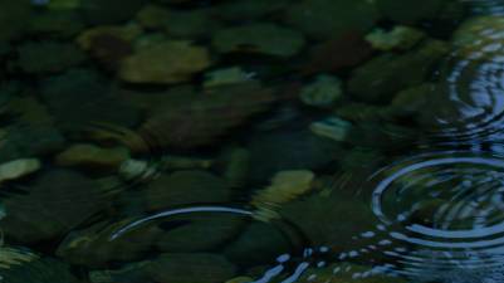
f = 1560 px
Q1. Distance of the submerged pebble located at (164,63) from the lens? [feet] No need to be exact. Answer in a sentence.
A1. The estimated depth of the submerged pebble located at (164,63) from the camera is 5 ft.

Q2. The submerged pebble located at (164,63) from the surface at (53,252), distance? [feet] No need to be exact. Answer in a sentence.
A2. The segment joining the submerged pebble located at (164,63) and the surface at (53,252) has a length of 1 ft.

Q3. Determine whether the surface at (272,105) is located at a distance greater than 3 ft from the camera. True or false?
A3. true

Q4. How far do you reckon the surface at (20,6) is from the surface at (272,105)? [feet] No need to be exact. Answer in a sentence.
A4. The surface at (20,6) and the surface at (272,105) sit about 1 ft from each other.

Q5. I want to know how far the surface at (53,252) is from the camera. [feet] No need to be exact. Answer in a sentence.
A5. Looking through the camera, the surface at (53,252) is about 4 ft away.

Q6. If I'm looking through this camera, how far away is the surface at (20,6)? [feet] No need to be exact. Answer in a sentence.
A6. The camera is separated from the surface at (20,6) by 5 ft.

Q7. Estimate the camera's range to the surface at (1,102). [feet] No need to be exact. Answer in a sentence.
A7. From the look of it, the surface at (1,102) is 5 ft from the camera.

